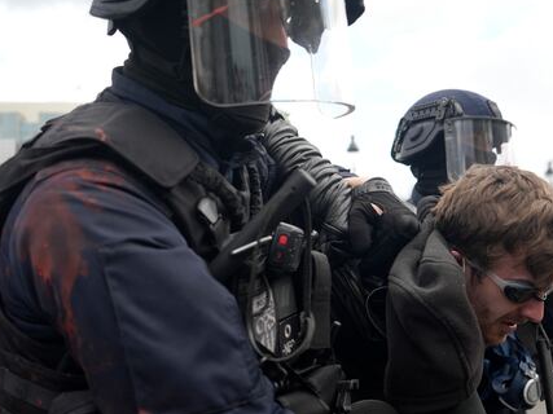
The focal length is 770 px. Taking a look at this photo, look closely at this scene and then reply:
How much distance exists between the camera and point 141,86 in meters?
1.56

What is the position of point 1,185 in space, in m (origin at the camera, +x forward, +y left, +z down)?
(1.42, 0.48, -0.04)

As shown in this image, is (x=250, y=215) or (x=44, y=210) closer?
(x=44, y=210)

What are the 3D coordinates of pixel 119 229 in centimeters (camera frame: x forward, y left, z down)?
(121, 24, 4)

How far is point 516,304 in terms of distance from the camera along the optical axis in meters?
1.79

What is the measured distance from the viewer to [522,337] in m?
2.09

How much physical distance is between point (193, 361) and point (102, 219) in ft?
0.85

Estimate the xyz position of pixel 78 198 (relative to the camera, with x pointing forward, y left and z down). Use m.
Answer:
(1.24, 0.31, -0.01)

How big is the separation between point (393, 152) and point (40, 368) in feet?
7.19

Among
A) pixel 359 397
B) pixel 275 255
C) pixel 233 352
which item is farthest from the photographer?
pixel 359 397

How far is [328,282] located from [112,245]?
558 mm

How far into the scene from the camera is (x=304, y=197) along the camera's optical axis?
1506 millimetres

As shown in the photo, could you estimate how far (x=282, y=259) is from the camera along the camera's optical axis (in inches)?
57.7

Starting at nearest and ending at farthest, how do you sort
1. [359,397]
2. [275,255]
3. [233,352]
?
[233,352] < [275,255] < [359,397]

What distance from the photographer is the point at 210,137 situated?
1.57m

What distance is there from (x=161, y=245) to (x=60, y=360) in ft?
1.01

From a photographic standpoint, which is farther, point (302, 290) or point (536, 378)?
point (536, 378)

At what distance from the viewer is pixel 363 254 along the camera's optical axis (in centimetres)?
184

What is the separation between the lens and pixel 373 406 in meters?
1.64

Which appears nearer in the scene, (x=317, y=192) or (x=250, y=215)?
(x=250, y=215)

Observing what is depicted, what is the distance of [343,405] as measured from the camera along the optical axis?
62.3 inches

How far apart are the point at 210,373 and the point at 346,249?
0.77 m

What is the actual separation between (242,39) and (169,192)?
349mm
